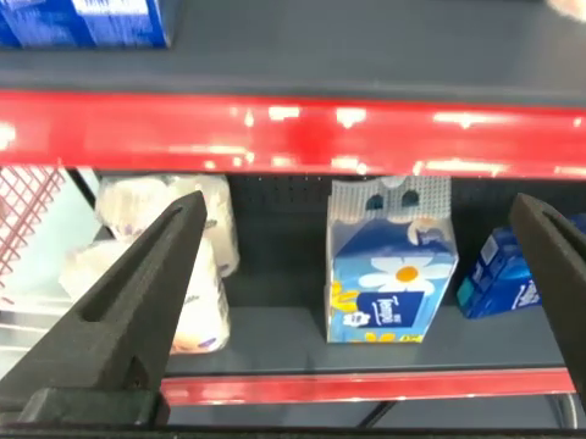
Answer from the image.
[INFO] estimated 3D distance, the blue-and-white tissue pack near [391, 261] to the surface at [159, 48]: 29.0 cm
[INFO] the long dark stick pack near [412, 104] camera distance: not in this picture
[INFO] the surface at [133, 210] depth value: 54.1 cm
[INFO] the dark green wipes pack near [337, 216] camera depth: not in this picture
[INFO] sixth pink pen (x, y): not in this picture
